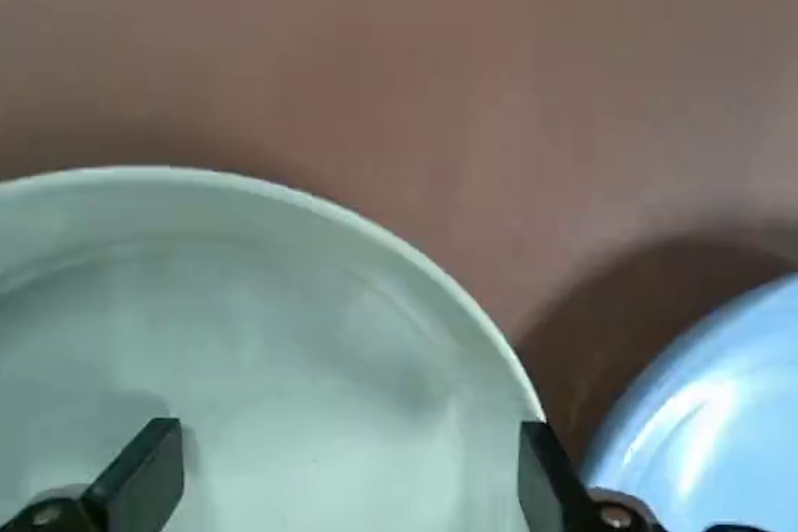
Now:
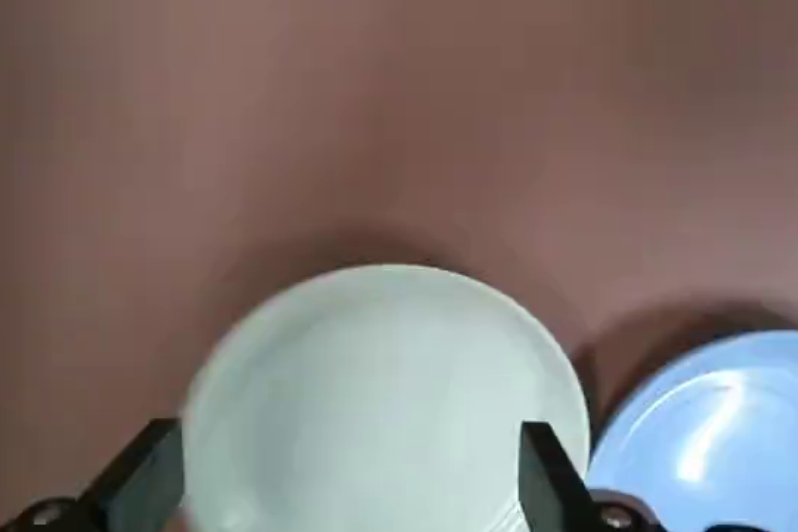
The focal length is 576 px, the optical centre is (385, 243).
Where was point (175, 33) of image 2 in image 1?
out of view
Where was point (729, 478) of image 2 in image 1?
[787, 516]
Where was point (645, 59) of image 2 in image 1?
out of view
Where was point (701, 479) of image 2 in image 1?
hidden
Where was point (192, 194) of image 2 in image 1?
out of view
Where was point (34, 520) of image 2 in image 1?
on the gripper
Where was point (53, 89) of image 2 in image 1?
out of view
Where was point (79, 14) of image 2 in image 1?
out of view
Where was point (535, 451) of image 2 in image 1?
on the gripper
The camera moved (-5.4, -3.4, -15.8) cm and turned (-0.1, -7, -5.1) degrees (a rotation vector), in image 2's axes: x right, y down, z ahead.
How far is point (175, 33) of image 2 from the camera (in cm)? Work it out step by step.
Same point in image 1: out of view, so can't triangulate
Estimated depth ≈ 27.0 cm
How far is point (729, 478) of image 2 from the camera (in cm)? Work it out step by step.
Same point in image 1: (787, 516)
Lens distortion: small
With the camera's turn undone = (787, 516) rotated by (0.1, 7, 5.1) degrees = (872, 583)
Disparity in x = 872 - 729 = 143 px
Pixels from centre = 872 - 385 = 487 px
Depth = (focal length × move right - pixels from centre × move ahead) / disparity = (576 × (-5.4) - 487 × (-15.8)) / 143 = (-3110.4 - (-7694.6)) / 143 = 4584.2 / 143 = 32.1 cm
